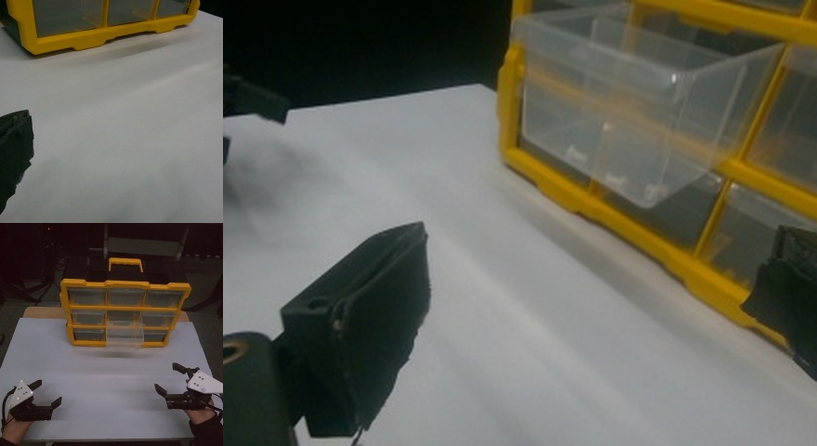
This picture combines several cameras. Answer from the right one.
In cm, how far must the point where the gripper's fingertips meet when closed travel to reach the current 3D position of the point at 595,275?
24.2

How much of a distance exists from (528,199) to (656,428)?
255 millimetres

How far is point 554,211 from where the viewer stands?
0.421 metres

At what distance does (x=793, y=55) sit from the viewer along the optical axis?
23.0 centimetres

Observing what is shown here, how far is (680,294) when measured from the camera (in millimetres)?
333

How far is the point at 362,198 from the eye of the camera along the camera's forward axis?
411mm

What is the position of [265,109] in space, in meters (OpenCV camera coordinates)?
(-0.228, -0.103, 0.380)

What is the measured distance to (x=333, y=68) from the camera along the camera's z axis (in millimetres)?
582

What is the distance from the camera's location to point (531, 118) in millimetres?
274

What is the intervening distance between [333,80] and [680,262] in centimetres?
52.5

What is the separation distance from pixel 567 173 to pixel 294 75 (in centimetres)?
39.9

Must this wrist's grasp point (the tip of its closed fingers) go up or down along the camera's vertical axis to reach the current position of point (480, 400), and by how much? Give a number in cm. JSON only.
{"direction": "down", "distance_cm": 10.2}

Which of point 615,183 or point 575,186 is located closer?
point 615,183

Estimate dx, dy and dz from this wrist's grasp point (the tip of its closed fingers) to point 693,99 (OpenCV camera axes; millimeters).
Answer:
(67, -67, 81)

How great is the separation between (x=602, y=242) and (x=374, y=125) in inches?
13.49

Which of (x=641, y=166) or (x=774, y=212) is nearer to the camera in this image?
(x=641, y=166)

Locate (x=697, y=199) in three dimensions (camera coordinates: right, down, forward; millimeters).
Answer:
(144, -19, 316)

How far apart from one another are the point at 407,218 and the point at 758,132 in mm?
302

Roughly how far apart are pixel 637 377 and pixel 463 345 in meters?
0.121

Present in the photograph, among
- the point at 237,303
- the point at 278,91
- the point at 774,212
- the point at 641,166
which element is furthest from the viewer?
the point at 278,91

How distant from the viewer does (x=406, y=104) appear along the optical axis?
606 millimetres

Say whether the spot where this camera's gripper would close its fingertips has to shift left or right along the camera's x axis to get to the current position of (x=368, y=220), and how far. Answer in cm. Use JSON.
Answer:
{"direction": "left", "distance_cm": 15.6}

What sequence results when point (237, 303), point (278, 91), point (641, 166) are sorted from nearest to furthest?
point (641, 166), point (237, 303), point (278, 91)

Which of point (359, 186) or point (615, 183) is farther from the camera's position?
point (359, 186)

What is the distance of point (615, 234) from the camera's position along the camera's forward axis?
39.6cm

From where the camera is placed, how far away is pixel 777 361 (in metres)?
0.282

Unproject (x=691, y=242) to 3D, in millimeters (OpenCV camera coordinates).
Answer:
(147, 17, 334)
